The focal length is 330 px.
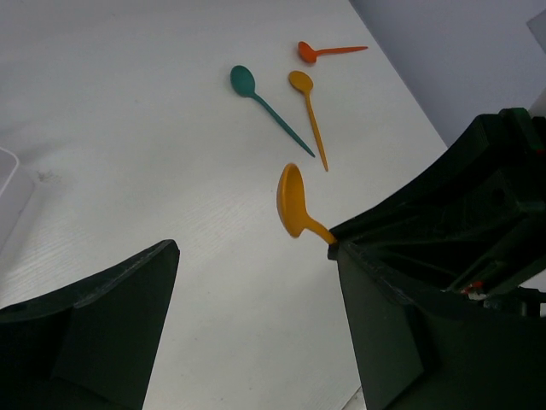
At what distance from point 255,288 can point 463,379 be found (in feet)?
1.234

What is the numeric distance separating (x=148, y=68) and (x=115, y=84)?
0.050 metres

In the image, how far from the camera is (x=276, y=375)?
407mm

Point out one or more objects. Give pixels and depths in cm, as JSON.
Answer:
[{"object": "red-orange spoon", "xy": [314, 54], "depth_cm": 55.7}, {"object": "teal spoon", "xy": [243, 81], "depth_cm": 48.0}]

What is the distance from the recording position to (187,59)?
1.528ft

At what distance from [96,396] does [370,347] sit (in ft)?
0.255

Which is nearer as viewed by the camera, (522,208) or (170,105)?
(522,208)

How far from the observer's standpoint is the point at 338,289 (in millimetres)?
473

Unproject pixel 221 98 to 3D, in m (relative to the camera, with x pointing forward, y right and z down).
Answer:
(0.473, -0.069, -0.158)

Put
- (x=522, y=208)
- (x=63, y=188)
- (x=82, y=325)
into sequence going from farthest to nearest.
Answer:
(x=63, y=188) > (x=522, y=208) > (x=82, y=325)

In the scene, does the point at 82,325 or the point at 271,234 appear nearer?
the point at 82,325

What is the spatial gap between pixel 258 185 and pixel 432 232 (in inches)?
12.14

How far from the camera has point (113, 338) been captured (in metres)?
0.091

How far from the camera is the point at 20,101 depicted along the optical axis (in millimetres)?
367

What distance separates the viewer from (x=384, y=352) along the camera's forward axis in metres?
0.091

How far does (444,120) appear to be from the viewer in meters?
0.690

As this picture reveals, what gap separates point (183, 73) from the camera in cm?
45.8

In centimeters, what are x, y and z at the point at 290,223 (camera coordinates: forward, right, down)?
(18.6, 1.2, 0.7)
